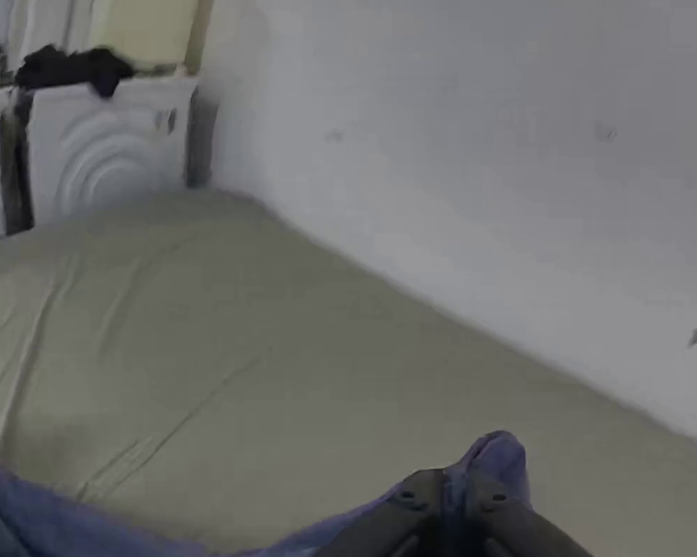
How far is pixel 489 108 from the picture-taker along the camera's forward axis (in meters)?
0.74

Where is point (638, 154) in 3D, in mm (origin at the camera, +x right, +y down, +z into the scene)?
(506, -240, 568)

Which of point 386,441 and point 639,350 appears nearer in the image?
point 386,441

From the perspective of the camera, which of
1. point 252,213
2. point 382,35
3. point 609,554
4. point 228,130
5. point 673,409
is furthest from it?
point 228,130

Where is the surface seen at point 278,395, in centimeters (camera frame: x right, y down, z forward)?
(-10.7, 16.7, 57.1)

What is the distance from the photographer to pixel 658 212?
56.6cm

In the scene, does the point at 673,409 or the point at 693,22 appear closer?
the point at 693,22

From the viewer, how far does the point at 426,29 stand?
0.79 metres

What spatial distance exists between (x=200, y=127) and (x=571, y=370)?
4.787 feet

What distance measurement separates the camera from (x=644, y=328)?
62.5 centimetres

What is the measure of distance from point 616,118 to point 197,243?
3.098 feet

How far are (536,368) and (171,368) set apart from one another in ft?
2.18

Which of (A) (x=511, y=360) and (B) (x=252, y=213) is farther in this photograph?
(B) (x=252, y=213)

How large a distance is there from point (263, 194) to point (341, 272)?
0.48 meters

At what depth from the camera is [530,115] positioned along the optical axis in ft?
2.26

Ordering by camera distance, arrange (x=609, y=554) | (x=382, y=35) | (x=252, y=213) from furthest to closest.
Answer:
(x=252, y=213), (x=382, y=35), (x=609, y=554)

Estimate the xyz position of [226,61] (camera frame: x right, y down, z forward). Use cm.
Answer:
(-47.3, -75.3, 128.3)

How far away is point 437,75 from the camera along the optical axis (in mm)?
801

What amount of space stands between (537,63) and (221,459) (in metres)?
0.85

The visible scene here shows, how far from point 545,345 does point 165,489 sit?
74.8cm

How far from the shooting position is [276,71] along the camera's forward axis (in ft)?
3.69

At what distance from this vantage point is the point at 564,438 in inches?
21.68

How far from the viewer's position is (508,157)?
0.74 meters
